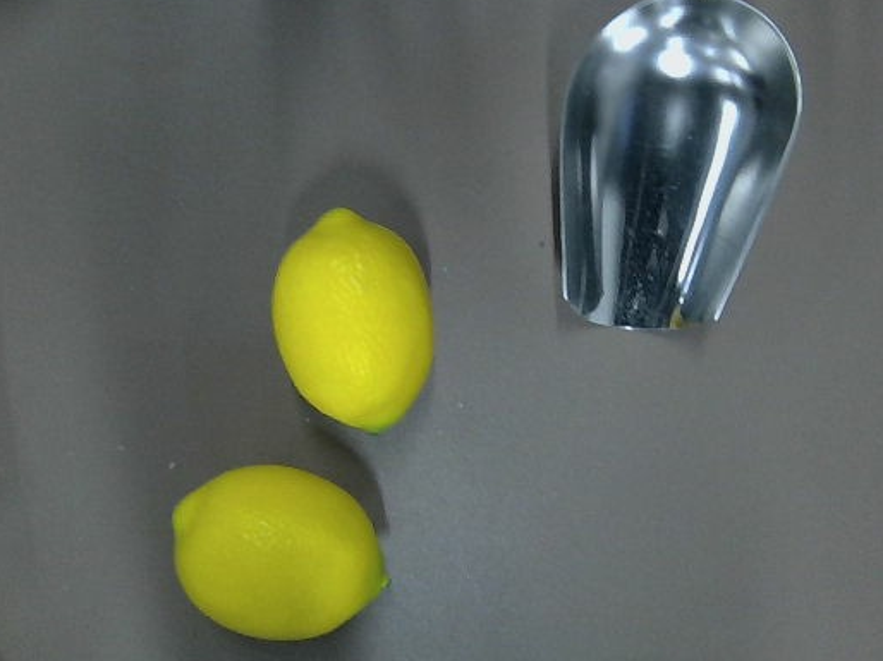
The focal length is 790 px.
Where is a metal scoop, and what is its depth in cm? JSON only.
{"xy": [684, 95], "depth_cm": 32.8}
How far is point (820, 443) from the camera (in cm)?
37.7
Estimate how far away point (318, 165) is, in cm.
35.6
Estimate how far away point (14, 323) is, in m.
0.356
